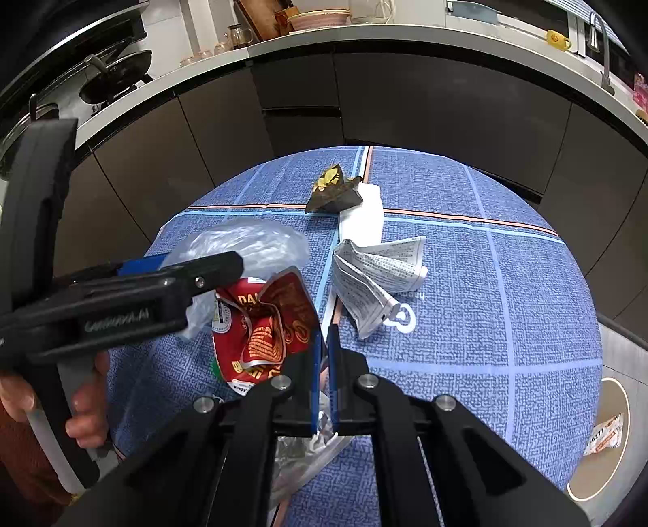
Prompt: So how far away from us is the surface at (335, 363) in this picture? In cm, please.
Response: 9.5 cm.

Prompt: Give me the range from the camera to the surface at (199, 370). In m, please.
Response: 0.179 m.

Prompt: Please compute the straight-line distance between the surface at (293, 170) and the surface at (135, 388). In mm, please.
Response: 343 mm.

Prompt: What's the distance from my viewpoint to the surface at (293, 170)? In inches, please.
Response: 13.6 in.

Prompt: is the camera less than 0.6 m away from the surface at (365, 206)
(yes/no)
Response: Yes.

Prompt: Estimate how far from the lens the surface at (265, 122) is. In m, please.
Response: 0.871 m.

